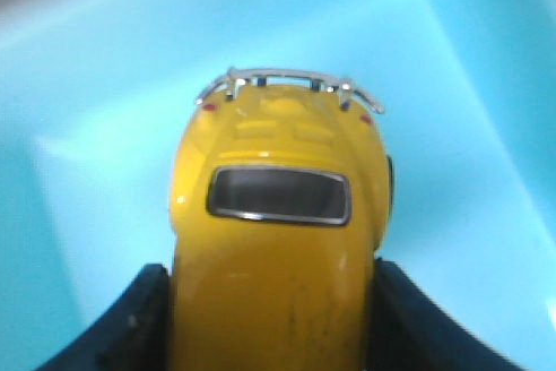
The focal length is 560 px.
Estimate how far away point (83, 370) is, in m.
0.073
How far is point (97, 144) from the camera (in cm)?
28.4
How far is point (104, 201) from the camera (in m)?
0.280
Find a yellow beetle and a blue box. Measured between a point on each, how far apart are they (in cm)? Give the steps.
Yellow beetle: pixel (274, 265), depth ≈ 9.9 cm
Blue box: pixel (505, 149), depth ≈ 25.0 cm
Offset across the image ≈ 10.8 cm
Depth offset = 25.0 − 9.9 = 15.1 cm
Total distance = √(offset across the image² + depth offset²) = √(10.8² + 15.1²) = 18.6 cm
